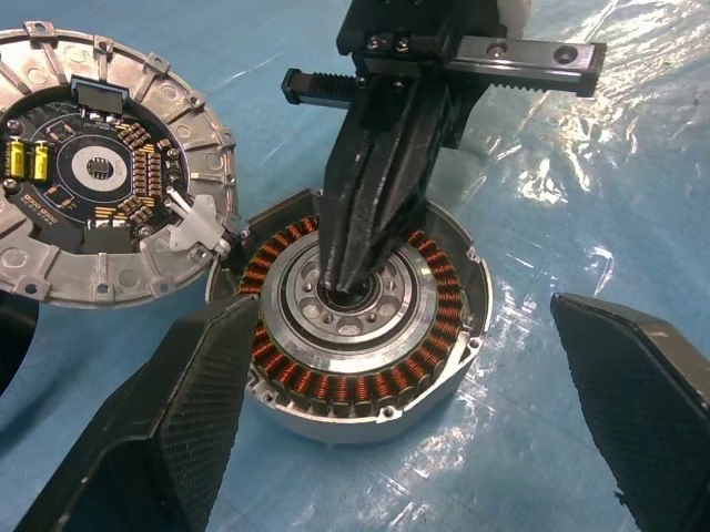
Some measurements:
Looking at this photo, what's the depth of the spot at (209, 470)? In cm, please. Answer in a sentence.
From the viewpoint of this photo, the spot at (209, 470) is 7.4 centimeters away.

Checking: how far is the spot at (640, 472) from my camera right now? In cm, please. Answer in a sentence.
From the lens, the spot at (640, 472) is about 6.9 centimeters away.

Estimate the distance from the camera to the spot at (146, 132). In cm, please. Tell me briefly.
The depth of the spot at (146, 132) is 14.5 centimeters.

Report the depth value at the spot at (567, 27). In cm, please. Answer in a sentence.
The spot at (567, 27) appears at a camera distance of 29.2 centimeters.

